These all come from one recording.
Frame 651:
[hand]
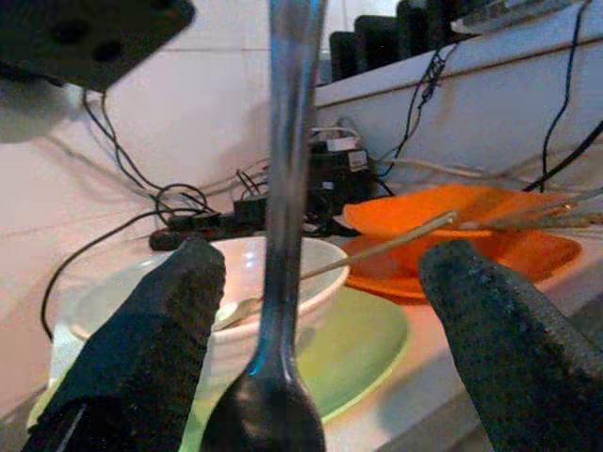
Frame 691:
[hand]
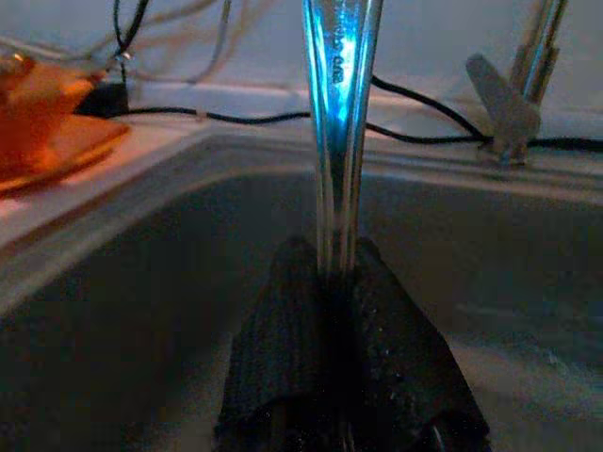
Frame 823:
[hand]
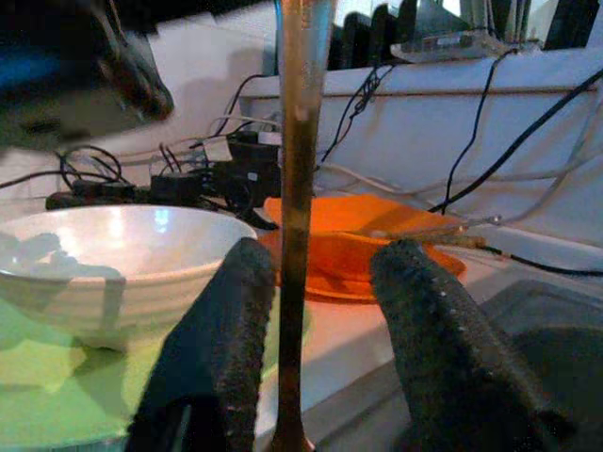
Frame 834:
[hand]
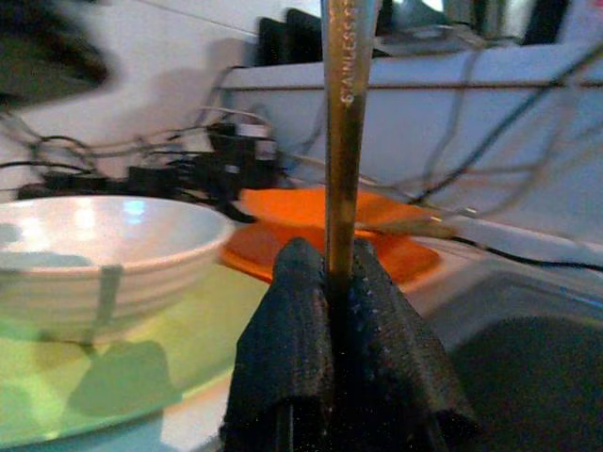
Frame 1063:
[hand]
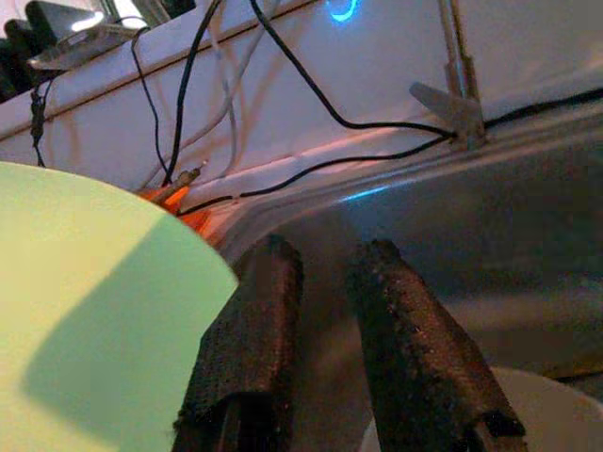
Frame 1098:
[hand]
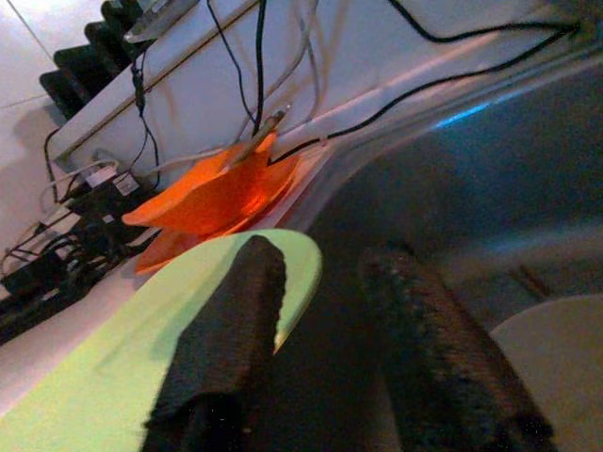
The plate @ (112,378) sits 23.8 cm from the camera.
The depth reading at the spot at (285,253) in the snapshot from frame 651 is 7.0 cm.
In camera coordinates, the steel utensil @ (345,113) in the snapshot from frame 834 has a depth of 6.8 cm.
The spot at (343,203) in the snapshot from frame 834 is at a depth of 7.1 cm.
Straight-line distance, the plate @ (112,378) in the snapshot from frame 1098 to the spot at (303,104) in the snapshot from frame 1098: 40.2 cm.
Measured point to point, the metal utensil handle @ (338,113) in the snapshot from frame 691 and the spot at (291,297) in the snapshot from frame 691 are 3.8 cm apart.
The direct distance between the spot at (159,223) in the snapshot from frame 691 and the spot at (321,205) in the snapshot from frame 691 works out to 19.4 cm.
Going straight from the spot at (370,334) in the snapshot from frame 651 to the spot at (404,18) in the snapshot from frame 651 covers 58.6 cm.
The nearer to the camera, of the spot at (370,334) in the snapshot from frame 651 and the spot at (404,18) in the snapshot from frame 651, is the spot at (370,334) in the snapshot from frame 651.
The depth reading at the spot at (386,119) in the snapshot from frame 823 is 56.5 cm.
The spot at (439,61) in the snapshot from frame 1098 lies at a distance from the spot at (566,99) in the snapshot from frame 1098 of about 14.5 cm.
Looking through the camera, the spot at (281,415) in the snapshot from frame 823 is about 11.7 cm away.
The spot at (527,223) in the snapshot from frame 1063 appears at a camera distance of 37.3 cm.
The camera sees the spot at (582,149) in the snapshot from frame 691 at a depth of 33.8 cm.
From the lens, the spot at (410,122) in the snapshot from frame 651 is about 60.8 cm away.
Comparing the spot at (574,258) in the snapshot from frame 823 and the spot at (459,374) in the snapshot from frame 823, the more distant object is the spot at (574,258) in the snapshot from frame 823.
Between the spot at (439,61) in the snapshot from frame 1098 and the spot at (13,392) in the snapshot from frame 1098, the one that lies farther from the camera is the spot at (439,61) in the snapshot from frame 1098.
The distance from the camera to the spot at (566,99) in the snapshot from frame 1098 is 31.8 cm.
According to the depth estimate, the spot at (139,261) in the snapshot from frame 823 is 28.6 cm from the camera.
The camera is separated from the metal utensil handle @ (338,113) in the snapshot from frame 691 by 7.6 cm.
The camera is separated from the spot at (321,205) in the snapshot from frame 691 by 7.5 cm.
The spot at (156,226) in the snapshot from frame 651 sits 72.4 cm from the camera.
